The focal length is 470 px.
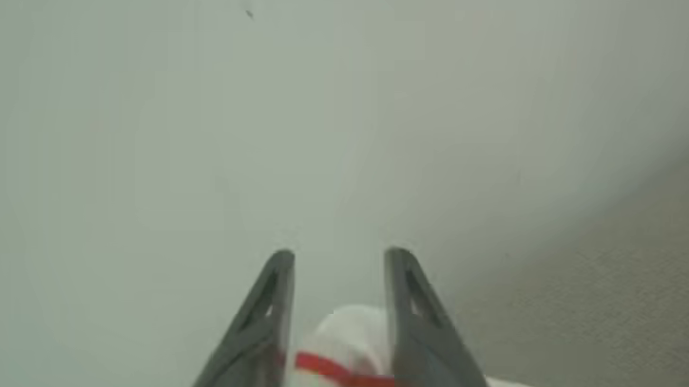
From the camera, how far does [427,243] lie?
48.3 centimetres

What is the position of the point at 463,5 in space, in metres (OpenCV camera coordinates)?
(0.106, -0.167, 0.431)

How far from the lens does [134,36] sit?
0.36 meters

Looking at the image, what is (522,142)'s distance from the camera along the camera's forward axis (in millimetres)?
487

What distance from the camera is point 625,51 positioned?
49.7 cm

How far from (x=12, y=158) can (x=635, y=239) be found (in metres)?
0.49

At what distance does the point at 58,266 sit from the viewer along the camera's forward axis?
38.0 cm

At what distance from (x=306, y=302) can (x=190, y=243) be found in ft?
0.43

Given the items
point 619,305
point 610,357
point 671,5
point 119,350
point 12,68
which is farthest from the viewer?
point 671,5

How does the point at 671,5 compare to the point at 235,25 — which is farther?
the point at 671,5

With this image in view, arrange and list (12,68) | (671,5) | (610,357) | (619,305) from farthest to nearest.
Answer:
(671,5), (12,68), (619,305), (610,357)

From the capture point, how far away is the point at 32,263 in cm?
37.3

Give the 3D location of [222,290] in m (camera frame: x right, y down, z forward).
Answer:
(-0.116, 0.093, 0.429)

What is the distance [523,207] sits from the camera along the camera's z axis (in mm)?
509

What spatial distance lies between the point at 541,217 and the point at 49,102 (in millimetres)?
488

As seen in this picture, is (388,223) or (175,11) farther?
(388,223)

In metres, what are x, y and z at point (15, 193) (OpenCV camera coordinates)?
(-0.263, -0.001, 0.359)

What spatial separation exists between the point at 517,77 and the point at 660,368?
30.7 centimetres

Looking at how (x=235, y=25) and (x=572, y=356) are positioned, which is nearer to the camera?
(x=572, y=356)

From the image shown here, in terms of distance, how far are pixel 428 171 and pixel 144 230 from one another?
0.888 feet

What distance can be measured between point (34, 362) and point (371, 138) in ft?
1.23

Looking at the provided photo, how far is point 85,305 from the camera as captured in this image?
394 mm

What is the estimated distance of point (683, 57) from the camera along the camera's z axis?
1.713 feet
